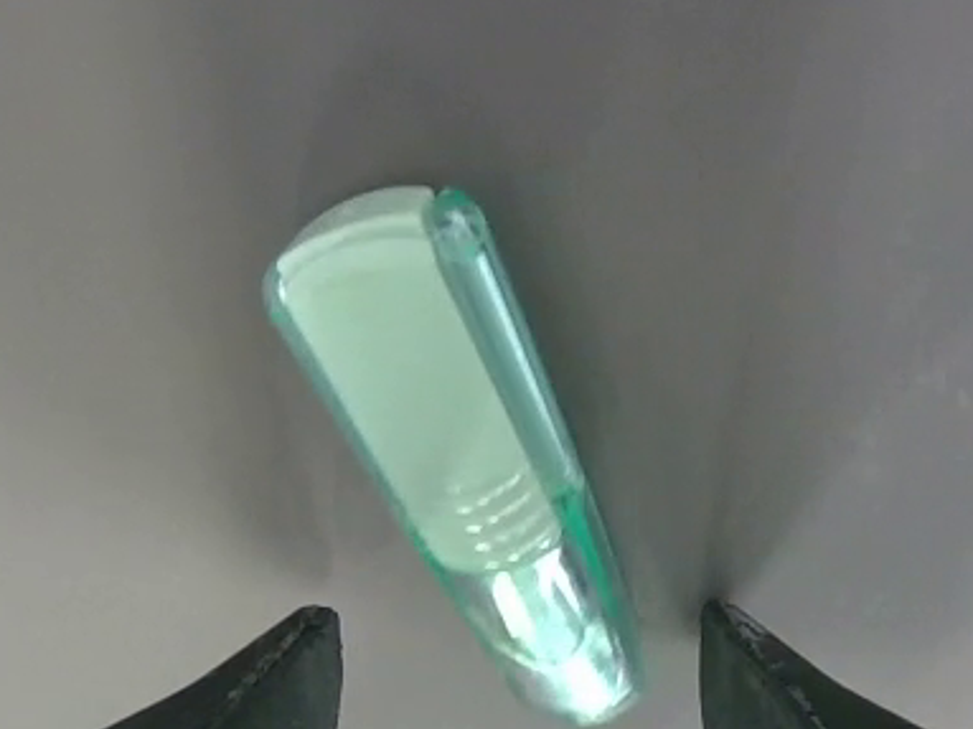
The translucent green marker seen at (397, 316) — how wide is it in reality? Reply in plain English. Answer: Maybe 0.9 inches.
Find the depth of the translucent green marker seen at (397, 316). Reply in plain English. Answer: 4.3 inches or so.
